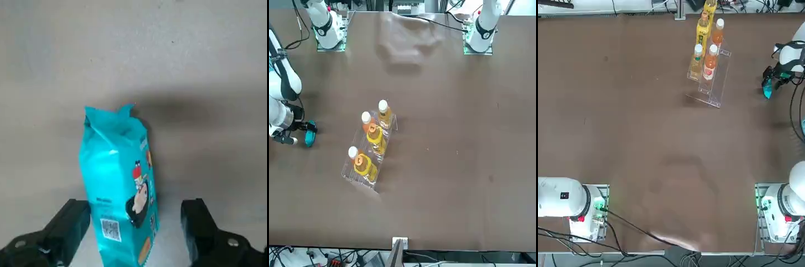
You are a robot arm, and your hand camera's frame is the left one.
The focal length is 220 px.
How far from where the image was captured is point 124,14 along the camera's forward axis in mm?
154

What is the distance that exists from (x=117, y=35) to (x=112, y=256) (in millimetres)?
157

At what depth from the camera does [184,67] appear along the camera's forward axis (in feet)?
0.509

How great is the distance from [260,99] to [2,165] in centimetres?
22.6

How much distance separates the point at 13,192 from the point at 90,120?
0.130 meters

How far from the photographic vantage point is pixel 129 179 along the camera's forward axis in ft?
0.456

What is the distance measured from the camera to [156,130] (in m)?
0.170

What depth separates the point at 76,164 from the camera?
19.1 cm

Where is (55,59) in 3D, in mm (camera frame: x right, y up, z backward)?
(-60, 57, -171)

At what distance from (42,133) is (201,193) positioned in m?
0.144

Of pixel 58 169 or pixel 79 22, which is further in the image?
pixel 58 169

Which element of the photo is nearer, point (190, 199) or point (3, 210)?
point (190, 199)

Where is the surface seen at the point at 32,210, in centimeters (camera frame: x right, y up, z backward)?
(-9.6, -7.5, -21.2)

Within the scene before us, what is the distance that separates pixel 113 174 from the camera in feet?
0.437

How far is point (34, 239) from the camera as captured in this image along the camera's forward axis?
9.7 centimetres

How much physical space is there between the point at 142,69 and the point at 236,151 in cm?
9.6

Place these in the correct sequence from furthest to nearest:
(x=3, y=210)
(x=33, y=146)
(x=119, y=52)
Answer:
(x=3, y=210) → (x=33, y=146) → (x=119, y=52)

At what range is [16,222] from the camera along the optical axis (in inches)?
8.62

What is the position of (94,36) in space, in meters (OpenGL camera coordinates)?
(-0.029, 0.071, -0.162)

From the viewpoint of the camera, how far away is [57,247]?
9.6cm

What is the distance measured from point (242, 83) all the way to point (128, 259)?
148 mm

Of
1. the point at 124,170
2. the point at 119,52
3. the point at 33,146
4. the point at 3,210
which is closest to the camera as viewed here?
the point at 124,170

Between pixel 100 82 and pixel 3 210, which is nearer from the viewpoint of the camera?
pixel 100 82
